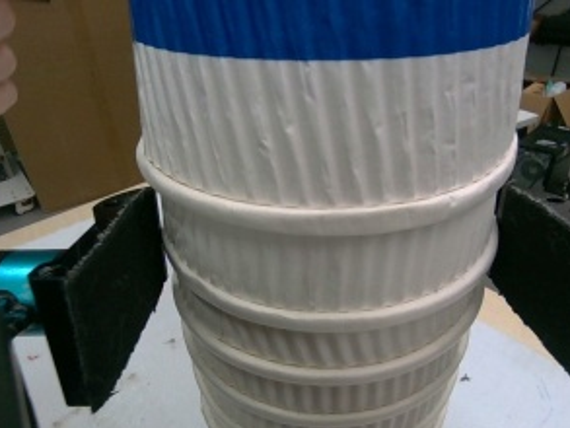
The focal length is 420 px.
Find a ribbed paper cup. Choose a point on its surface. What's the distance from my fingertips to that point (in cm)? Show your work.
Where the fingertips would meet: pixel (326, 265), depth ≈ 11.2 cm
Ribbed paper cup: pixel (325, 104), depth ≈ 5.2 cm
Forward = object depth - fingertip depth = 5.2 - 11.2 = -6.0 cm
Right of the fingertips ≈ -0.5 cm
Down from the fingertips ≈ -2.4 cm
Straight-line distance = sqrt(forward^2 + right^2 + down^2) = sqrt((-6.0)^2 + (-0.5)^2 + (-2.4)^2) = 6.5 cm
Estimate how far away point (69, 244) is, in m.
0.580
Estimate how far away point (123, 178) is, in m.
2.031
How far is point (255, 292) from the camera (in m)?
0.068
